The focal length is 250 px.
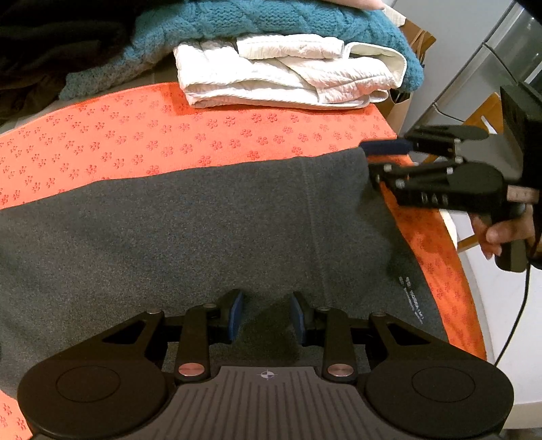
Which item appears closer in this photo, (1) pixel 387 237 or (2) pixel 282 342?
(2) pixel 282 342

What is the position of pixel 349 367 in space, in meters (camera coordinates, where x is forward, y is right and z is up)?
(0.060, 0.023, -0.038)

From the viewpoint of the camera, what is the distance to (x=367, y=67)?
235 millimetres

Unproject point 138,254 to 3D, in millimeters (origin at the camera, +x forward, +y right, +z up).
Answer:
(152, -85, -18)

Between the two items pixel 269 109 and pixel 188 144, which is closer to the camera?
pixel 188 144

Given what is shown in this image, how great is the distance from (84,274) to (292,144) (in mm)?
220

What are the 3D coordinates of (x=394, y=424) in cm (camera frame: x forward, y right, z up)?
(3.7, 2.7, -4.2)

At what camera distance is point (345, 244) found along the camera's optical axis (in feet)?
0.618

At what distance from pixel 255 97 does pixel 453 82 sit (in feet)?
3.207

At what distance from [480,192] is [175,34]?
301 millimetres

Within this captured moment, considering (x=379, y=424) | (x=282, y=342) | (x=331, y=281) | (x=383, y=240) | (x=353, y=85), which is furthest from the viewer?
(x=353, y=85)

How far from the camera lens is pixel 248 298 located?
0.154 m

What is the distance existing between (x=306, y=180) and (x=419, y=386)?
0.173 m

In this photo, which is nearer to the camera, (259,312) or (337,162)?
(259,312)

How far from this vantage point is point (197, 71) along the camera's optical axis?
20.5 cm

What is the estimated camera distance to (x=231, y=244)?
0.171m

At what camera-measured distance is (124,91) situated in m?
0.234

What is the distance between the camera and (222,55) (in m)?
0.221

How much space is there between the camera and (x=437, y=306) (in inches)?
7.86

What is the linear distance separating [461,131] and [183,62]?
28.2 cm

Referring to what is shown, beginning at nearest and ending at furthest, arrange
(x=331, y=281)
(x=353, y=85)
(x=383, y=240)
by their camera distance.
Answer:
(x=331, y=281) < (x=383, y=240) < (x=353, y=85)

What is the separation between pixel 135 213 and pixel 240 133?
0.425ft

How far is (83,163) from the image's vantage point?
0.187 metres
